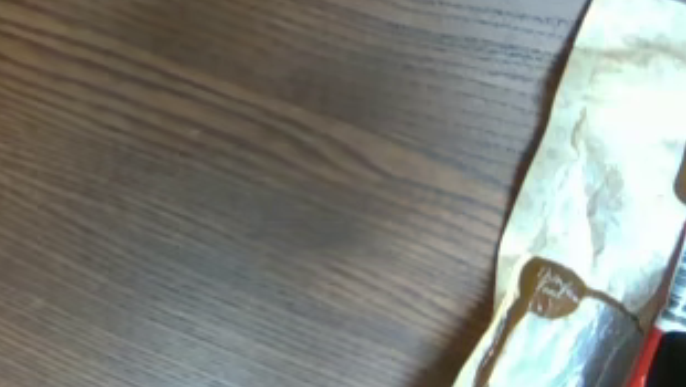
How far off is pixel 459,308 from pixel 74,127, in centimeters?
16.7 centimeters
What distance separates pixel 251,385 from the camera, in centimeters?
30.3 centimeters
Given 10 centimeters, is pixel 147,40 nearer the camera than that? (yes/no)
no
